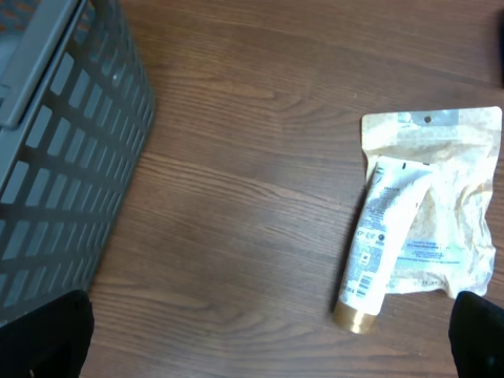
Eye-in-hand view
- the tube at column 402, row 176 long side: 8.6 inches.
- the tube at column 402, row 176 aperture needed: 2.1 inches.
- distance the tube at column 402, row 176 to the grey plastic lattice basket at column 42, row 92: 14.6 inches.
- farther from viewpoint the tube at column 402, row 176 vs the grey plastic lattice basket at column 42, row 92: The tube.
